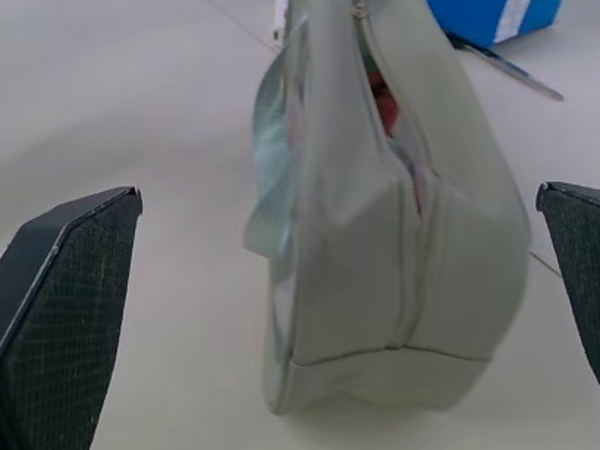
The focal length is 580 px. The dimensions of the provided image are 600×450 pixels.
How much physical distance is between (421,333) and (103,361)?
17.2cm

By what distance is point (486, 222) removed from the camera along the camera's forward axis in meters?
0.220

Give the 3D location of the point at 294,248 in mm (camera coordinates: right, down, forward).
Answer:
(-2, 8, 209)

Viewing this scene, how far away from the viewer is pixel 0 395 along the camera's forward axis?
0.058 m

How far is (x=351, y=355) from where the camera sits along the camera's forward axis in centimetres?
23.5

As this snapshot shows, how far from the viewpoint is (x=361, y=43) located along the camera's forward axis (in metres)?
0.270

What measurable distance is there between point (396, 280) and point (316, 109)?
7.7 cm

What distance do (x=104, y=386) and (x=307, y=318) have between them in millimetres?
143

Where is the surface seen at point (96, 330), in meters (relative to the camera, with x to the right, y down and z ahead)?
(-0.027, 0.014, 0.078)

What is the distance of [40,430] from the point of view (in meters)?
0.065

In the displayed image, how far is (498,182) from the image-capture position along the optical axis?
0.230 metres

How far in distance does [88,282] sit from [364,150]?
0.154 meters

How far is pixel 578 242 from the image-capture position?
9.2 centimetres

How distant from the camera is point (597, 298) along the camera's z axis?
86 mm

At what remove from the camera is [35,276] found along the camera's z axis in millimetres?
66

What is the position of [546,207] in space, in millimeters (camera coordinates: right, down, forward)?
(45, -3, 106)
